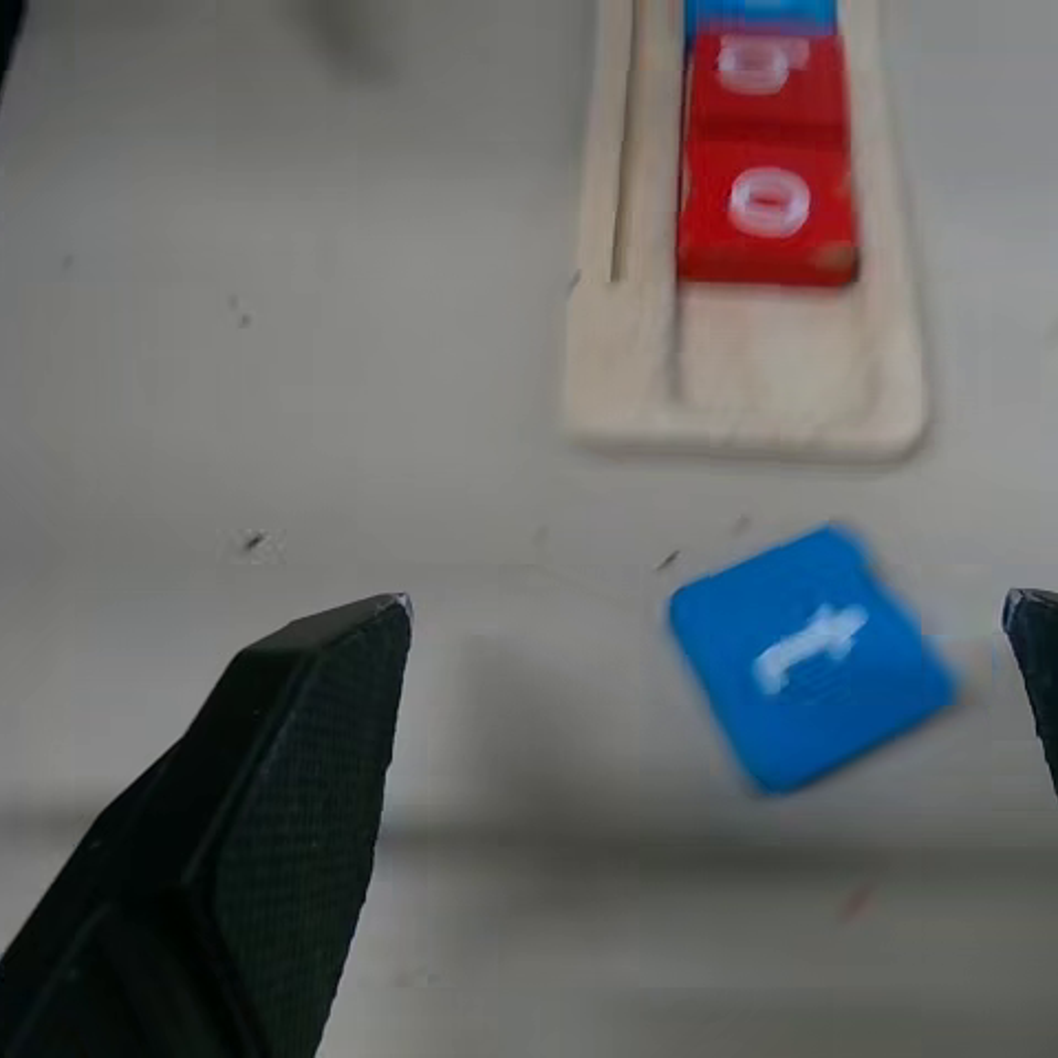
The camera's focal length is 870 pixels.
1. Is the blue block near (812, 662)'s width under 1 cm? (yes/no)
no
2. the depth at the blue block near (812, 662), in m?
0.121 m
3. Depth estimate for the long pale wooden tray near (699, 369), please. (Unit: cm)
14.8 cm
